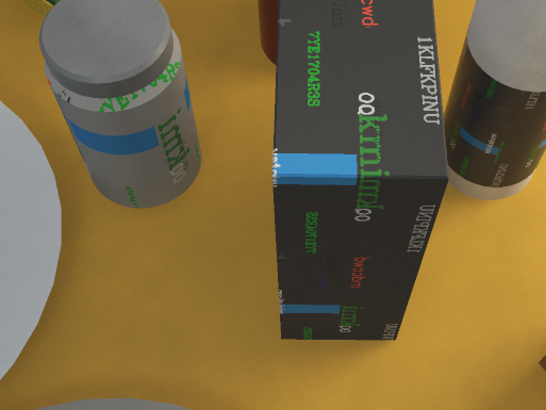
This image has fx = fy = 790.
- Quick one: depth of the jar at <122, 93>? In inches, please. Answer in JSON.
- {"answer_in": 14.4}
- How much farther into the scene does the spot at pixel <299, 272> lie than the box at <354, 149>? In inches, please. Answer in JSON.
- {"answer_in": 2.6}
- need distance the jar at <122, 93> to the spot at pixel <148, 137>
In inches, please. Answer in JSON.
- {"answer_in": 1.4}
